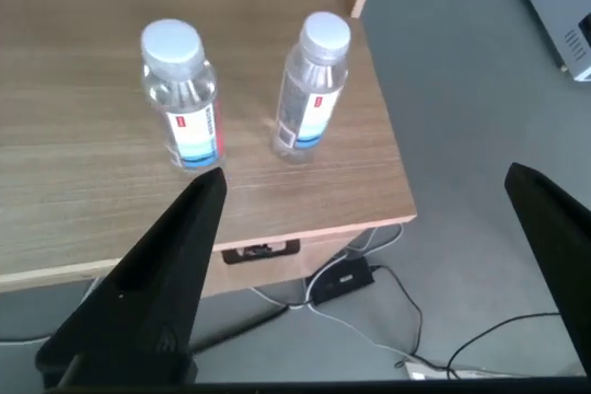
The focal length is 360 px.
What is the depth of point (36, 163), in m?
0.38
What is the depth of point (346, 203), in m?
0.46
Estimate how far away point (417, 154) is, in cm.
141.8
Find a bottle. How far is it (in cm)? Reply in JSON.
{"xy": [180, 85], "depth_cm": 26.6}
